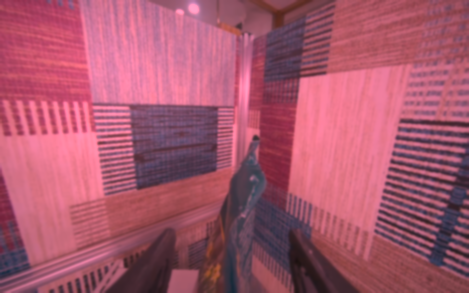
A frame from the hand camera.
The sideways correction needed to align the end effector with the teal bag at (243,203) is 0.008 m to the right.
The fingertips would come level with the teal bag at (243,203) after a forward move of 0.028 m.
